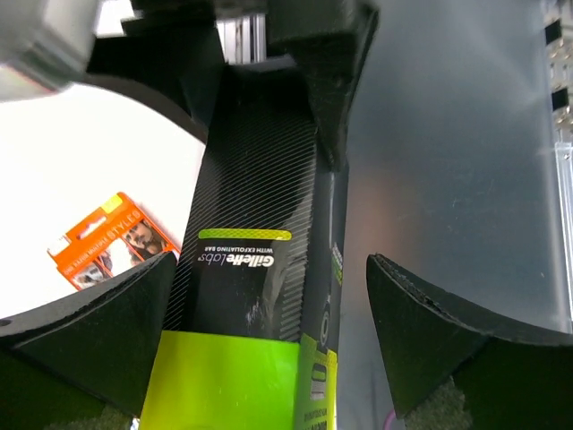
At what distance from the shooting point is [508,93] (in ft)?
1.872

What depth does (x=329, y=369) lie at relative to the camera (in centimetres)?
15.2

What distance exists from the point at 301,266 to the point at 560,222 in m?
0.628

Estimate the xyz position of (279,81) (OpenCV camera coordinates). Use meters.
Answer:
(-0.002, -0.064, 0.163)

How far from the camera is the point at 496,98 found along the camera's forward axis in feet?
1.845

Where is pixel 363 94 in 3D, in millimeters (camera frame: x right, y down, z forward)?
(109, -174, 491)

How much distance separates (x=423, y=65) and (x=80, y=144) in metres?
0.482

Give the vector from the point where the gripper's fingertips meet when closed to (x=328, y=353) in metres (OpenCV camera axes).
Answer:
(0.024, 0.040, 0.001)

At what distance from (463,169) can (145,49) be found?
20.30 inches

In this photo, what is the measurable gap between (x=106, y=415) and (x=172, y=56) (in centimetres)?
12.6

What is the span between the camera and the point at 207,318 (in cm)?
12.1

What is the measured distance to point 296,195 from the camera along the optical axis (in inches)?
5.36

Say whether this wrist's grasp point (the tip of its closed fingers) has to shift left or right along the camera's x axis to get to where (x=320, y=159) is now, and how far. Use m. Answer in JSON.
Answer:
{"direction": "right", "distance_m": 0.020}

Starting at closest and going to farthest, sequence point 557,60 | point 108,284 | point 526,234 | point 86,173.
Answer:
point 108,284, point 86,173, point 526,234, point 557,60

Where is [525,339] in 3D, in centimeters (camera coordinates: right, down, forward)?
(4.3, 2.2, 6.2)

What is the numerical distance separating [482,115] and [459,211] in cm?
16.5

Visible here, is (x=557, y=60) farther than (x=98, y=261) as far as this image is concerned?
Yes

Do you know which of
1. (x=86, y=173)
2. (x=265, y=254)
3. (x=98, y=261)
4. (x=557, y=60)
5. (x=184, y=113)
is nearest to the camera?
(x=265, y=254)

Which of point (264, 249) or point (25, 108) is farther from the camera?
point (25, 108)

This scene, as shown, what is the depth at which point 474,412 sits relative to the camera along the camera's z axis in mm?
70

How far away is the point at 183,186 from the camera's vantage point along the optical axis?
41.2cm

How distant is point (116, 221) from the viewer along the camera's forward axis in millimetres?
370

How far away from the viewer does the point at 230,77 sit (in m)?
0.173

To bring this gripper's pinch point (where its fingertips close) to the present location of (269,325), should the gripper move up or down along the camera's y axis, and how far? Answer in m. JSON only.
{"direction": "down", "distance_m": 0.018}

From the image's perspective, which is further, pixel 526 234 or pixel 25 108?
pixel 526 234

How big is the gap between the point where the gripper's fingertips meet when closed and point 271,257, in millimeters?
23

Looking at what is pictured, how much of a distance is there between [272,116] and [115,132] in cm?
30.8
